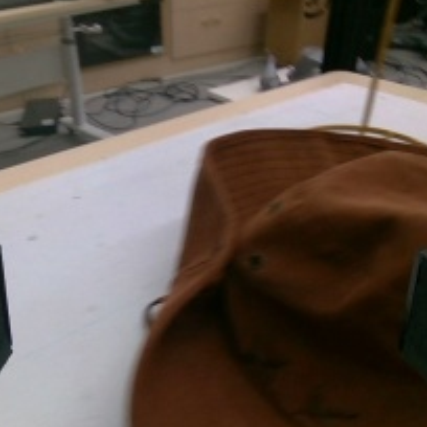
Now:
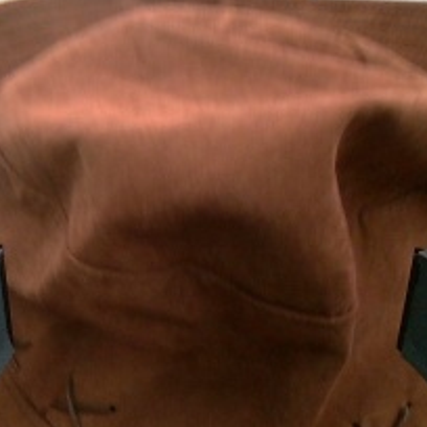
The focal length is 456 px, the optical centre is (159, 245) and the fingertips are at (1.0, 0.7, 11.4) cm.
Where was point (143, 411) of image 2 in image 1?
[384, 418]
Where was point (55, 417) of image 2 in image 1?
[302, 420]
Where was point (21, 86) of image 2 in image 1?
[325, 186]
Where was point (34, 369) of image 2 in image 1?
[290, 382]
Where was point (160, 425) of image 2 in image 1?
out of view
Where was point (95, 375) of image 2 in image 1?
[338, 392]
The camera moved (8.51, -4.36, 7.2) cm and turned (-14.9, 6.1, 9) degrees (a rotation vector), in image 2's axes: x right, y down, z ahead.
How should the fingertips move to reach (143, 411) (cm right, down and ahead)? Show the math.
Match in image 1: (384, 418)
Lens distortion: small
Corrected for the turn = (384, 418) rotated by (14.9, -6.1, -9) degrees = (330, 258)
Shift in x = 330 − 143 = 187 px
Pixels from centre = 330 − 159 = 171 px
Depth = (focal length × move right − pixels from centre × move ahead) / shift = (456 × 8.51 − 171 × 7.2) / 187 = (3880.56 − 1231.2) / 187 = 2649.36 / 187 = 14.2 cm
Right of the camera = (x − centre x) × depth / focal length = (143 − 159) × 14.2 / 456 = -0.5 cm
Down from the camera = (y − centre y) × depth / focal length = (411 − 245) × 14.2 / 456 = 5.2 cm
Offset = (right, down, depth) − fingertips = (-0.5, 5.2, 14.2) − (1.0, 0.7, 11.4) = (-1.5, 4.5, 2.8) cm
Would the fingertips close on that exact spot? no
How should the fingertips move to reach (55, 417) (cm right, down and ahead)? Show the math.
Match in image 1: (302, 420)
Lens distortion: small
Corrected for the turn = (302, 420) rotated by (14.9, -6.1, -9) degrees = (258, 273)
Shift in x = 258 − 55 = 203 px
Pixels from centre = 258 − 159 = 99 px
Depth = (focal length × move right − pixels from centre × move ahead) / shift = (456 × 8.51 − 99 × 7.2) / 203 = (3880.56 − 712.8) / 203 = 3167.76 / 203 = 15.6 cm
Right of the camera = (x − centre x) × depth / focal length = (55 − 159) × 15.6 / 456 = -3.6 cm
Down from the camera = (y − centre y) × depth / focal length = (417 − 245) × 15.6 / 456 = 5.9 cm
Offset = (right, down, depth) − fingertips = (-3.6, 5.9, 15.6) − (1.0, 0.7, 11.4) = (-4.6, 5.2, 4.2) cm
Would the fingertips close on that exact spot? no
